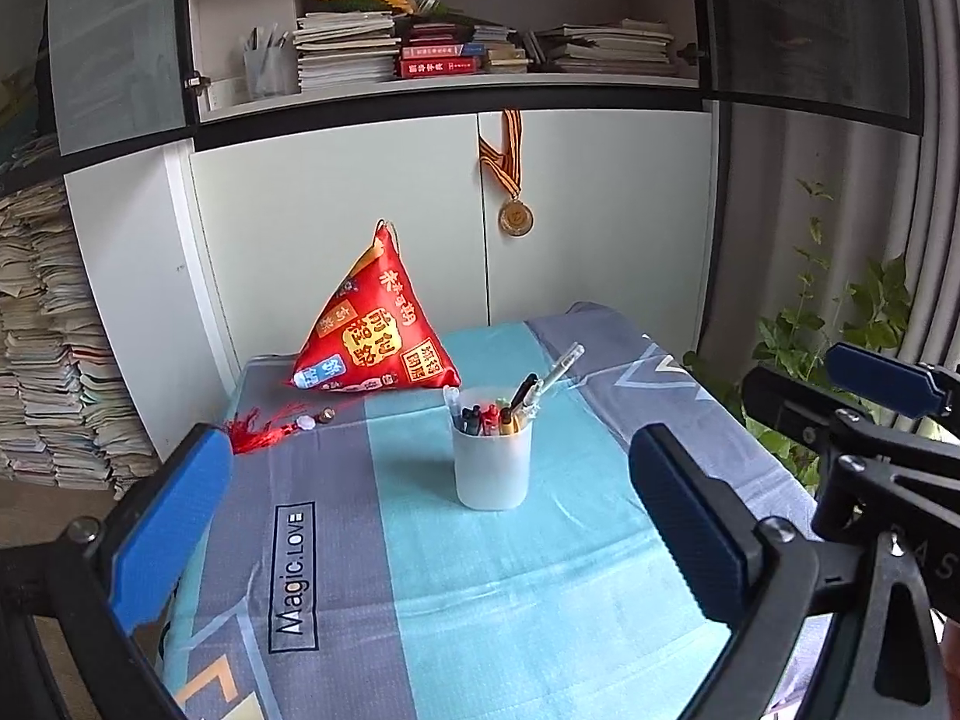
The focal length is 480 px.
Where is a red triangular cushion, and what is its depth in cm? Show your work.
Pixel: (371, 339)
Edges: (296, 360), (418, 303)
Size in pixels = sqrt((418 - 296)^2 + (360 - 303)^2) = 135 px
Physical size: about 15.8 cm
Depth = focal length * physical size / size in pixels = 480 * 15.8 / 135 = 56.2 cm
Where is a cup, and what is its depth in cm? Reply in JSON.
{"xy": [492, 465], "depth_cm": 37.4}
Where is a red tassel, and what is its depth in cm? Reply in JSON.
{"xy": [241, 434], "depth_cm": 51.0}
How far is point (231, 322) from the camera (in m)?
0.888
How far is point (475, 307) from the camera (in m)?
0.946
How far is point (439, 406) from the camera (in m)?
0.553
